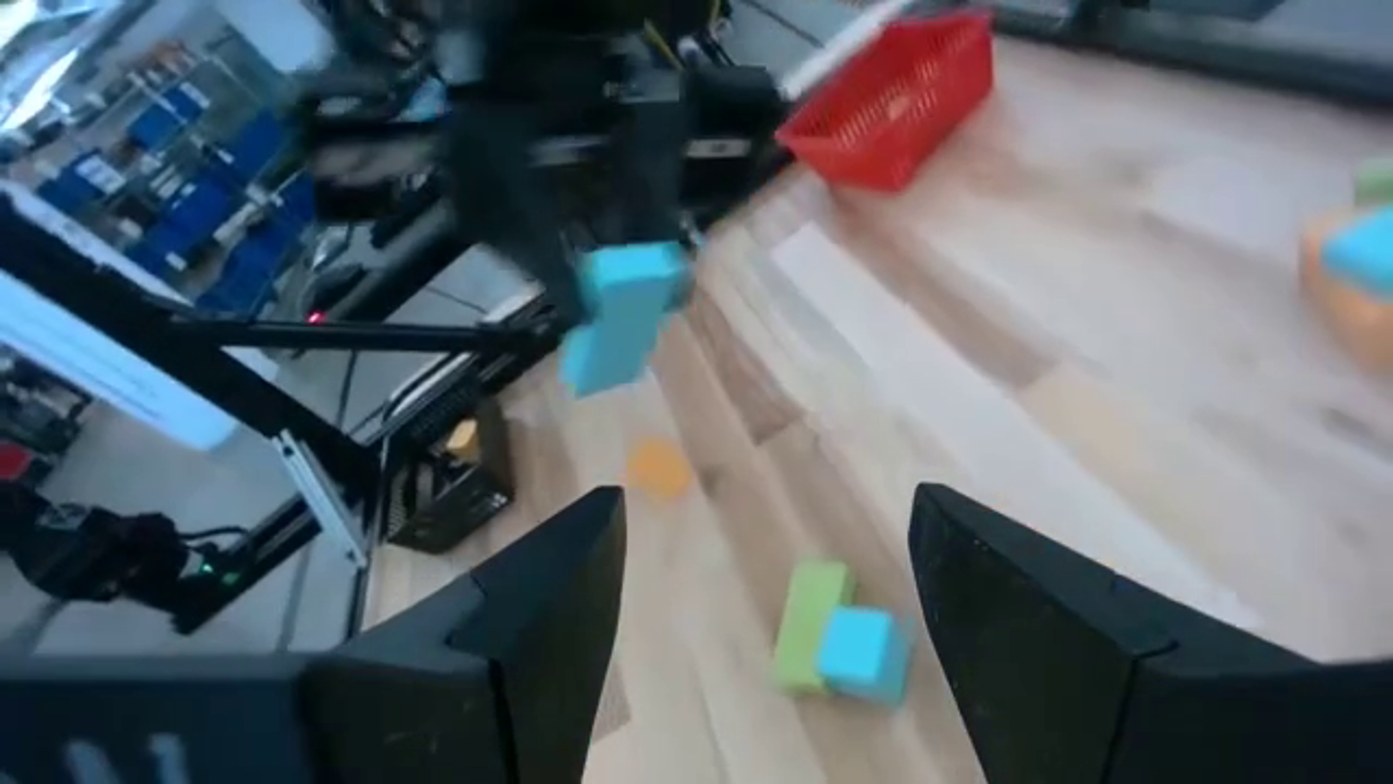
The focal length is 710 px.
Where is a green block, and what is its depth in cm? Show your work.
Position in the image: (819, 584)
Endpoints: (798, 689), (827, 561)
Apparent size = √((827 − 798)² + (689 − 561)²) = 131 px
Actual size ≈ 6.2 cm
Distance from the camera = focal length × actual size ÷ apparent size = 710 × 6.2 ÷ 131 = 33.6 cm
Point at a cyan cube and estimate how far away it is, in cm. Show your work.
Position in the image: (863, 654)
Endpoints: (856, 696), (874, 608)
Apparent size = √((874 − 856)² + (696 − 608)²) = 90 px
Actual size ≈ 3.7 cm
Distance from the camera = focal length × actual size ÷ apparent size = 710 × 3.7 ÷ 90 = 29.2 cm
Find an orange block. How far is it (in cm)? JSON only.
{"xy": [660, 471], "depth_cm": 49.0}
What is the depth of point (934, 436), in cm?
38.6
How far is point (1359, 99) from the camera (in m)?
0.358
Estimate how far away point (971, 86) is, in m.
0.536
